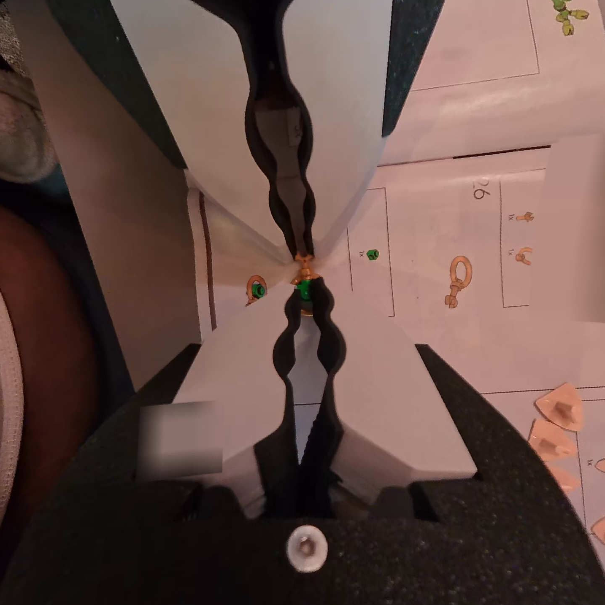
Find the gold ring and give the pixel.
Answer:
[306,314]

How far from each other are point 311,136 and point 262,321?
0.057 metres

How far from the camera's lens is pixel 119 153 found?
161mm

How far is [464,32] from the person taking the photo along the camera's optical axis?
14.6 centimetres

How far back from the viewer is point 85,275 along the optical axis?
23.0 cm

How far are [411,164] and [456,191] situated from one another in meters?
0.022

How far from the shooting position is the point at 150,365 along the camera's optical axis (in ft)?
0.514

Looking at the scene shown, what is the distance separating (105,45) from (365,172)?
0.075m

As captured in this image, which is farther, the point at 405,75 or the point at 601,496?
the point at 601,496

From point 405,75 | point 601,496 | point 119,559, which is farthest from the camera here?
point 601,496

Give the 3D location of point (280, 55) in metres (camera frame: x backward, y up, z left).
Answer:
(-0.088, 0.062, 0.005)

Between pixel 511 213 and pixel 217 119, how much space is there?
121 millimetres

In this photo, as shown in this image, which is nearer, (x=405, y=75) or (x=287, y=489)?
(x=405, y=75)

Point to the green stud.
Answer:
[303, 288]

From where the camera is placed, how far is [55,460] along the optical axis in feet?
0.605

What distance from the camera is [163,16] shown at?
3.21 inches

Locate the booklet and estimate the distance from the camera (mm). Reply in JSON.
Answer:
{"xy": [452, 347], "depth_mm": 143}

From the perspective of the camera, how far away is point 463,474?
62 mm

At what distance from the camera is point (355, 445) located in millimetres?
67

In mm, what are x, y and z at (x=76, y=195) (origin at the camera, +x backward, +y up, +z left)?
(-163, 50, 105)
